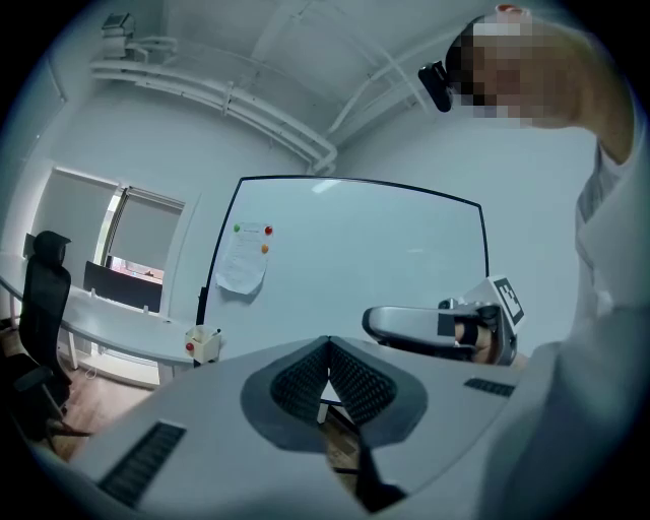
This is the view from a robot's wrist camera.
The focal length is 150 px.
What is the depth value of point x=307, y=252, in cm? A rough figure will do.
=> 56 centimetres
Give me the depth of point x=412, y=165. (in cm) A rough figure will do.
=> 113 centimetres
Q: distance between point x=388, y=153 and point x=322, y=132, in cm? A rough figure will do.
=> 94 centimetres
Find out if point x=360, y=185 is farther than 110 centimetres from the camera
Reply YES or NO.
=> NO
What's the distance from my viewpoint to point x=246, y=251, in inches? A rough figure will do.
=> 23 inches
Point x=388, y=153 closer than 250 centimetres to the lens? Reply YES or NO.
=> YES
